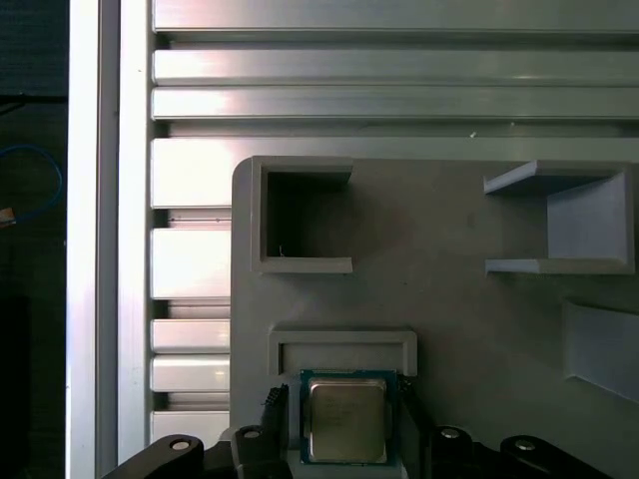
Question: depth of the grey fixture plate at (449, 289)
Answer: Around 6.6 inches.

Question: I want to know how far the spot at (337, 90) is from the cpu at (344, 419).
Answer: Around 5.4 inches.

Question: distance the grey fixture plate at (449, 289) and the spot at (53, 311)
Answer: Around 44.6 inches.

Question: Depth of the cpu at (344, 419) from the viewer?
Answer: Around 5.9 inches.

Question: How long would a straight line from the spot at (181, 72) to the spot at (212, 264) be?
Answer: Around 3.4 inches.

